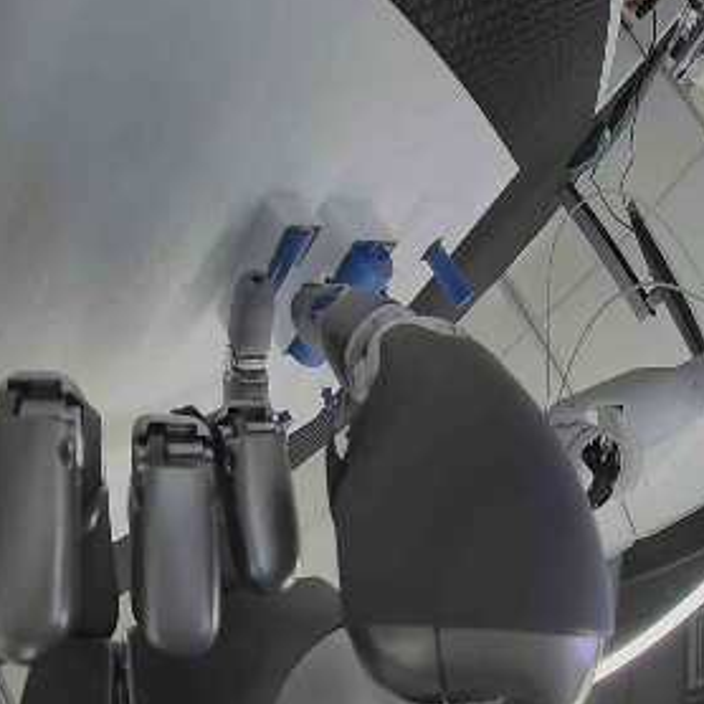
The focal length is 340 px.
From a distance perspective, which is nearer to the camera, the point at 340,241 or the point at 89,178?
the point at 89,178

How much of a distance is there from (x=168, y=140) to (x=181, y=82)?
13 mm

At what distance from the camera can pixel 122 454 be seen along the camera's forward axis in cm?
15.6

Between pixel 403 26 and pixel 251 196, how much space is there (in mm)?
69

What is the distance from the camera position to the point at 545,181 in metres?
0.479

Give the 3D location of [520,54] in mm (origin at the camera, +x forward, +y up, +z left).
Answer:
(154, 133, -98)

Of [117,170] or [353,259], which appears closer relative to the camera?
[117,170]

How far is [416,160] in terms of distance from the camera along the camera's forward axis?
162mm

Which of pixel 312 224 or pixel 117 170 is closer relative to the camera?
pixel 117 170

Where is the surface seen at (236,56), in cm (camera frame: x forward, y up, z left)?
(6.7, 5.8, 2.6)

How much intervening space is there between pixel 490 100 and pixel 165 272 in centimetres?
18.5

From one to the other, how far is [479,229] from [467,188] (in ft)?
0.543

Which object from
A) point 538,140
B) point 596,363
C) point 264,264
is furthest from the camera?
point 596,363

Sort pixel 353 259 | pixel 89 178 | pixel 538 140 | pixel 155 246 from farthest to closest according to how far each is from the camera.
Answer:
pixel 538 140 > pixel 353 259 > pixel 155 246 > pixel 89 178

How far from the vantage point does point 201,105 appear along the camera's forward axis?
0.070 metres

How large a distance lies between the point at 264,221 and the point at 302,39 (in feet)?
0.167

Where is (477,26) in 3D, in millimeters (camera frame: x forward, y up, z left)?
(117, 110, -56)

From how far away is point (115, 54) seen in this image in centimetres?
4.7

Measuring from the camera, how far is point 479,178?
9.43 inches

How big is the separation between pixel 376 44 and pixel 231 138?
2.06 inches

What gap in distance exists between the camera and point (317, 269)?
0.143 meters

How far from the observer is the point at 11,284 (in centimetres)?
5.6

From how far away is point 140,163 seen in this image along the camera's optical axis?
68 mm
